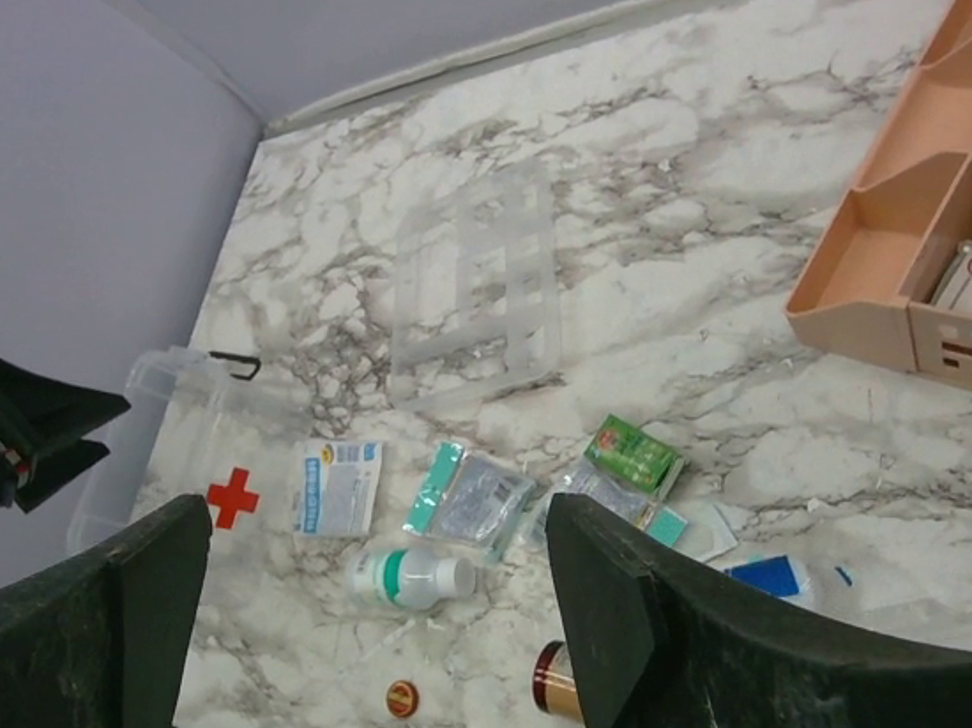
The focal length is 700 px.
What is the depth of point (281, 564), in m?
0.656
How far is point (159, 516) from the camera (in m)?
0.126
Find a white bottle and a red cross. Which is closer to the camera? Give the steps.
White bottle: at (412, 578), depth ≈ 50.5 cm
Red cross: at (232, 499), depth ≈ 73.3 cm
Comparison: 50.5 < 73.3
Closer: white bottle
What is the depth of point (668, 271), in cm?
50.2
